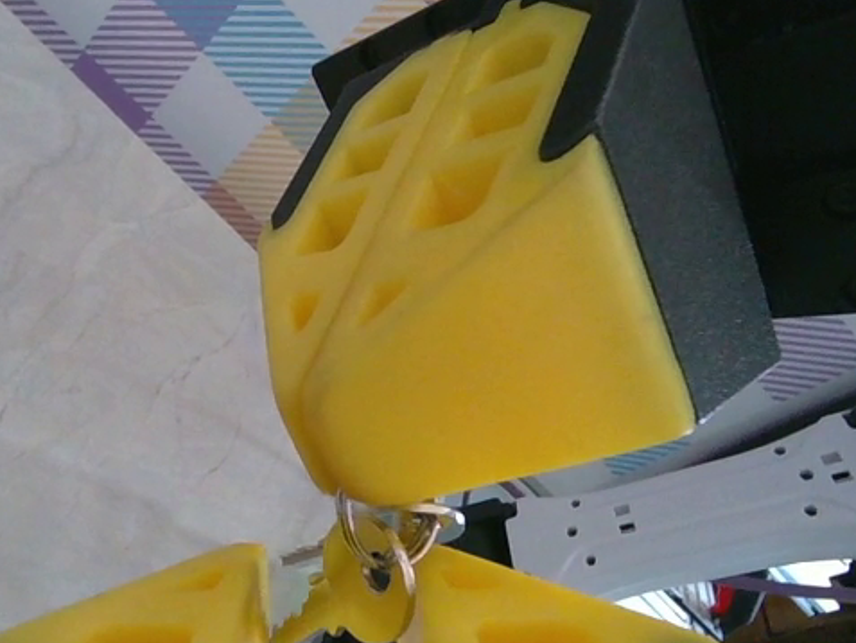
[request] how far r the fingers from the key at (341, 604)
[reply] 9 millimetres
